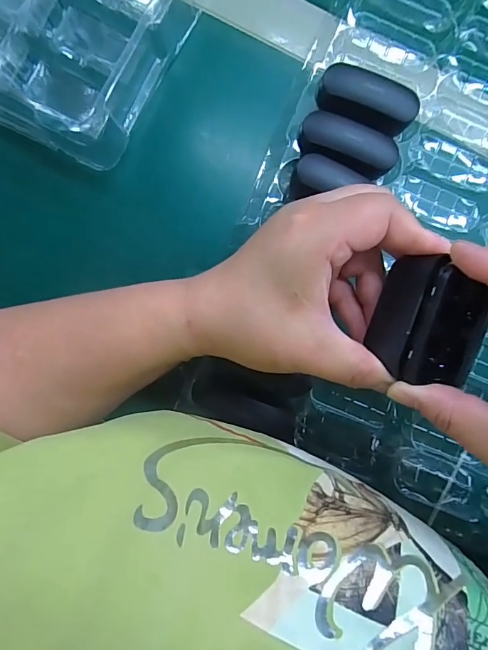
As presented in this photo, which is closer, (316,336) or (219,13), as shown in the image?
(316,336)

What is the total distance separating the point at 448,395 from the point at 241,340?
3.97 inches

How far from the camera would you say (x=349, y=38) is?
298mm

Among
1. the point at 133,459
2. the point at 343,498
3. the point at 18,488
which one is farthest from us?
the point at 343,498

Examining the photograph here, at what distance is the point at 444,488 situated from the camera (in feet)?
1.028

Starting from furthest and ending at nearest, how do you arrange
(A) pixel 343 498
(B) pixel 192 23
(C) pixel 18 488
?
(B) pixel 192 23 → (A) pixel 343 498 → (C) pixel 18 488

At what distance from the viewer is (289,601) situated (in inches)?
7.13

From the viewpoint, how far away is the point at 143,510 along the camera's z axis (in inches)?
6.52

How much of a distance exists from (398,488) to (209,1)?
1.240 feet

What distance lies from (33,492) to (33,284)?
0.686 ft

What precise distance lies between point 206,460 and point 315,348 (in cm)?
7.6

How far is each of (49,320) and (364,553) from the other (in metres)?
0.204

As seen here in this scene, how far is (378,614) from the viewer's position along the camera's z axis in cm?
18.3

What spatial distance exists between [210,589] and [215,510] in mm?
31

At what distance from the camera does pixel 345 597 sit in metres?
0.186

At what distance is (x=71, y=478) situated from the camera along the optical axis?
17.0 centimetres

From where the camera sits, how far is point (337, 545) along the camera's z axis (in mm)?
199

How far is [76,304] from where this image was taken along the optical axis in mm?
237

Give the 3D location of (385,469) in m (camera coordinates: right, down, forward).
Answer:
(0.106, 0.108, 0.310)

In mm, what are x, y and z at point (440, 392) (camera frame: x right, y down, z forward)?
(92, 32, 194)

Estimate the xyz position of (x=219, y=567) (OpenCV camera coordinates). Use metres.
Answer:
(-0.011, 0.104, 0.178)

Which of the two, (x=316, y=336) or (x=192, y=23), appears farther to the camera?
(x=192, y=23)
